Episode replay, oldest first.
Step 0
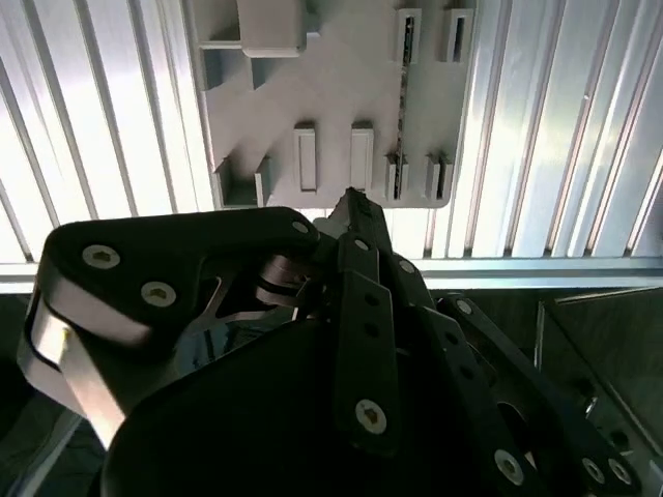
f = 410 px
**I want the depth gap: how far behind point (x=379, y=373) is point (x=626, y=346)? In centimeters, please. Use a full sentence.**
How much farther point (x=626, y=346) is than point (x=379, y=373) from the camera: 129.2 cm.

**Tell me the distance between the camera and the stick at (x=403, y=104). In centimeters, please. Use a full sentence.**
From the lens, the stick at (x=403, y=104) is about 32.3 cm away.

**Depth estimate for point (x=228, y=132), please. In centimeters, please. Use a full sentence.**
The range from the camera to point (x=228, y=132) is 34.2 cm.

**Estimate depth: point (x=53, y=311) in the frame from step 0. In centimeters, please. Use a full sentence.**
Relative to the camera, point (x=53, y=311) in the frame from step 0 sits at a depth of 7.5 cm.

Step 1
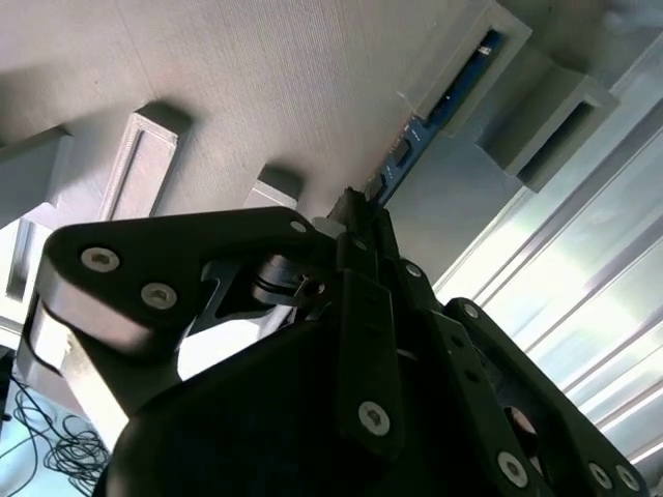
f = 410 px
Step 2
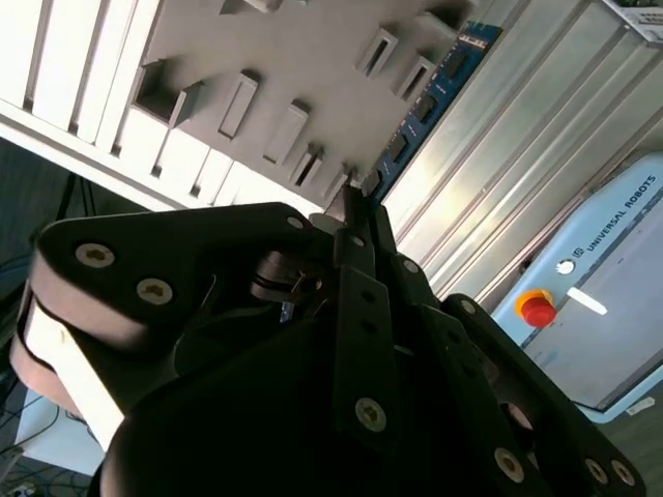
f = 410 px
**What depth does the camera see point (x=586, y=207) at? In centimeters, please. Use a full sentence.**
The distance between the lens and point (x=586, y=207) is 35.7 cm.

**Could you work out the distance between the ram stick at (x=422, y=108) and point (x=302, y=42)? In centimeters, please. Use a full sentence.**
The distance from the ram stick at (x=422, y=108) to point (x=302, y=42) is 20.7 cm.

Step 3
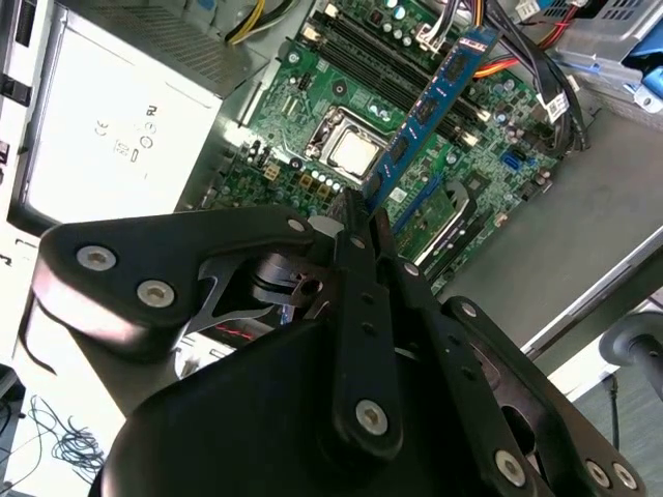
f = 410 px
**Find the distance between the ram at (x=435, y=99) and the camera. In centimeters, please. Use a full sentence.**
Measured from the camera, the ram at (x=435, y=99) is 15.0 cm away.

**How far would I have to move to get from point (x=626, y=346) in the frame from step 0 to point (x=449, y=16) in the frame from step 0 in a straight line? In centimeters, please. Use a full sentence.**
The straight-line distance between point (x=626, y=346) in the frame from step 0 and point (x=449, y=16) in the frame from step 0 is 150.7 cm.

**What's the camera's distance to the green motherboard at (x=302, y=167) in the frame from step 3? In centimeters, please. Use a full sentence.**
The depth of the green motherboard at (x=302, y=167) in the frame from step 3 is 36.3 cm.

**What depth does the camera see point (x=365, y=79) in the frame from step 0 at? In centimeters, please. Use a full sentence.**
Point (x=365, y=79) in the frame from step 0 is at a depth of 31.9 cm.

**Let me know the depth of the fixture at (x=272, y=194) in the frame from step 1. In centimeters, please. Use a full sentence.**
Seen from the camera, the fixture at (x=272, y=194) in the frame from step 1 lies at a depth of 15.2 cm.

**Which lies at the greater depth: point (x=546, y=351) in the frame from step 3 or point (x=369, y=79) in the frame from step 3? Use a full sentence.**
Out of point (x=546, y=351) in the frame from step 3 and point (x=369, y=79) in the frame from step 3, the one further from the camera is point (x=369, y=79) in the frame from step 3.

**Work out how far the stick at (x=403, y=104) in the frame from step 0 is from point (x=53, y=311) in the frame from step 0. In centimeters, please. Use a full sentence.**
In the real scene, the stick at (x=403, y=104) in the frame from step 0 and point (x=53, y=311) in the frame from step 0 are separated by 29.7 cm, point to point.

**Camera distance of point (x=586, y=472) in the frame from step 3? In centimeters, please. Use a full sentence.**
Along the camera's viewing axis, point (x=586, y=472) in the frame from step 3 is 8.0 cm out.

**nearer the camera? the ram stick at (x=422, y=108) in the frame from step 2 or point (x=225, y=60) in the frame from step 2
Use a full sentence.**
Comparing the ram stick at (x=422, y=108) in the frame from step 2 with point (x=225, y=60) in the frame from step 2, the nearer to the camera is the ram stick at (x=422, y=108) in the frame from step 2.

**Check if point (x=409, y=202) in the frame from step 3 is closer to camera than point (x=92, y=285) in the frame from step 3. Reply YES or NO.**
NO

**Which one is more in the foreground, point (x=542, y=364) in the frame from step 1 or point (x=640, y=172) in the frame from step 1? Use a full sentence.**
Measured from the camera, the closer of point (x=542, y=364) in the frame from step 1 and point (x=640, y=172) in the frame from step 1 is point (x=640, y=172) in the frame from step 1.

